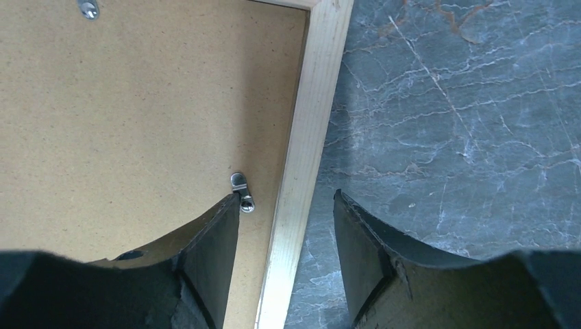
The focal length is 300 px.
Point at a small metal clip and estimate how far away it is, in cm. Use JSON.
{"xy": [236, 178], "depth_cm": 15.1}
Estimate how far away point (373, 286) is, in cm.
7.9
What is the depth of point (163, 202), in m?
0.156
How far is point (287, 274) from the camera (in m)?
0.168
